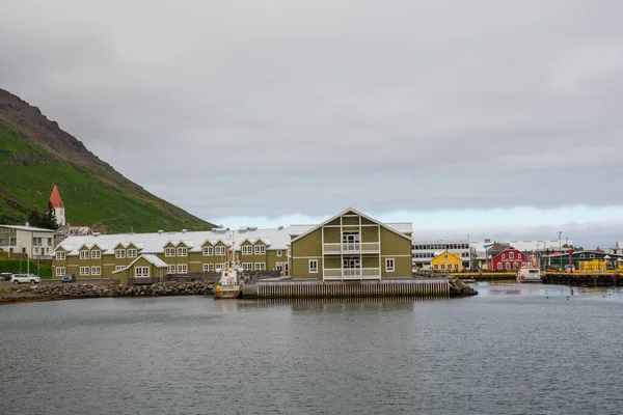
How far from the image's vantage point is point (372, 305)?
212 ft

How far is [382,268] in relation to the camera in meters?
76.5

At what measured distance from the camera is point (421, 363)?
33.8 meters

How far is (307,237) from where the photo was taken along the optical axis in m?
76.7

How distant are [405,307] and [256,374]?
32249 millimetres

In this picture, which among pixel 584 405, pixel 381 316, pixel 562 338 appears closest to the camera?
pixel 584 405

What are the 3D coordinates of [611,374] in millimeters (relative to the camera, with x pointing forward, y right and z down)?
(30312, 13753, 7651)

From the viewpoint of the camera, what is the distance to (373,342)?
4075 cm

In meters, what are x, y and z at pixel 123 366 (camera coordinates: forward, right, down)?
(35.09, -10.02, 8.47)

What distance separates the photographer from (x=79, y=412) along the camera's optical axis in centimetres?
2589

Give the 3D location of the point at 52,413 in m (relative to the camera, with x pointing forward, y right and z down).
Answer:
(25.81, -10.13, 8.06)

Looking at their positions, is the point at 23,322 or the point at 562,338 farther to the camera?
the point at 23,322

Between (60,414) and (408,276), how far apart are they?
5550cm

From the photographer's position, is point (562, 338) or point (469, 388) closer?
point (469, 388)

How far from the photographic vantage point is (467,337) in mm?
42438

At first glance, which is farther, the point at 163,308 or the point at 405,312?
the point at 163,308

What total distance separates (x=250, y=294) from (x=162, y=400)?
171ft

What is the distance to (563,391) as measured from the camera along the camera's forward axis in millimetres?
27234

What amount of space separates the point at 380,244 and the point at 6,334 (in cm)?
4066

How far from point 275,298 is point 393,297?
1334 cm

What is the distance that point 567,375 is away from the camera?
1193 inches

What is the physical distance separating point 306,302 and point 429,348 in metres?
33.2

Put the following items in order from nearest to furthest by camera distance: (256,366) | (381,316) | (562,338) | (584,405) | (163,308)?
(584,405)
(256,366)
(562,338)
(381,316)
(163,308)
